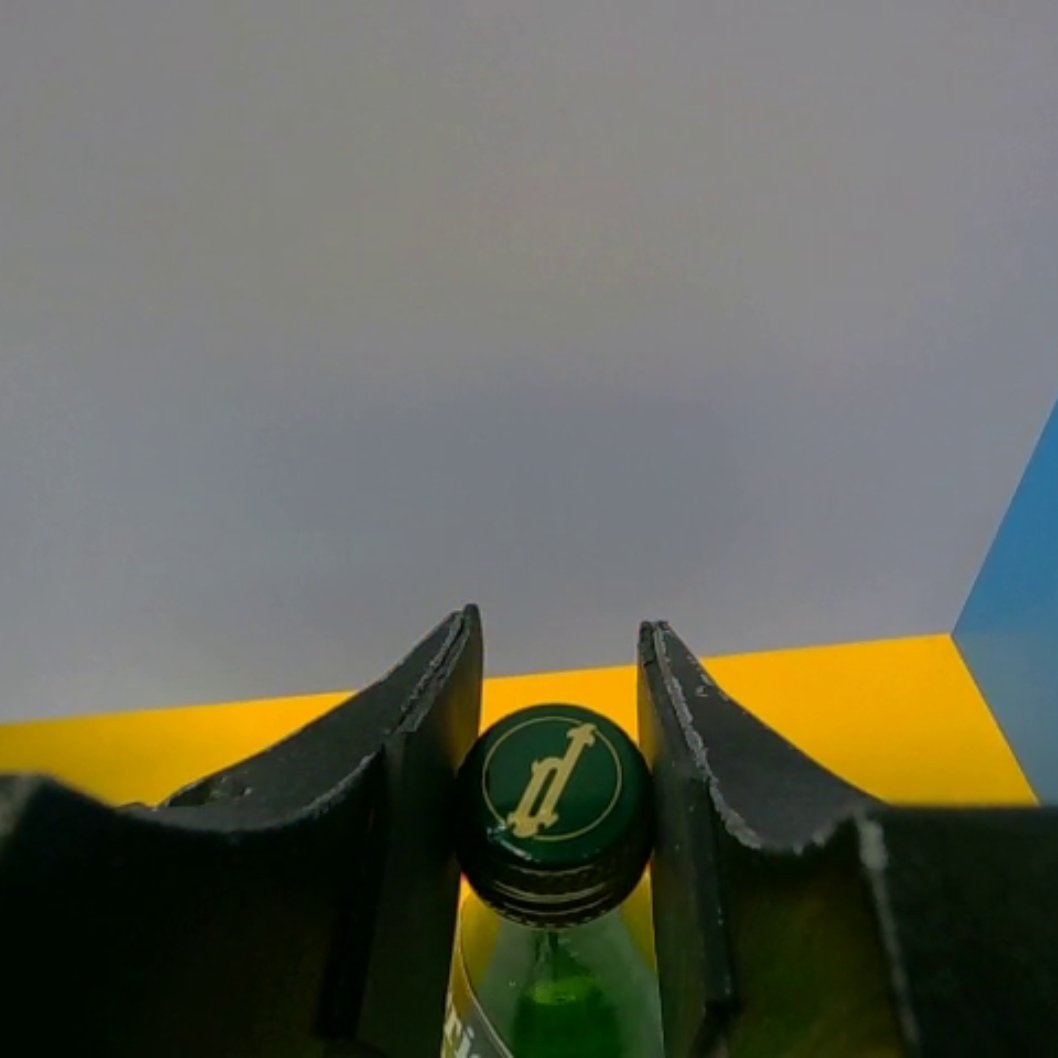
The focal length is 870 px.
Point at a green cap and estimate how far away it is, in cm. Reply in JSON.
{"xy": [554, 781], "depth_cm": 11.8}
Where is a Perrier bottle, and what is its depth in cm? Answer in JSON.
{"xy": [554, 953], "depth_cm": 13.7}
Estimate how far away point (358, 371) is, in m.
0.284
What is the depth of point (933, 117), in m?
0.243
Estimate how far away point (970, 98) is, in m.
0.240
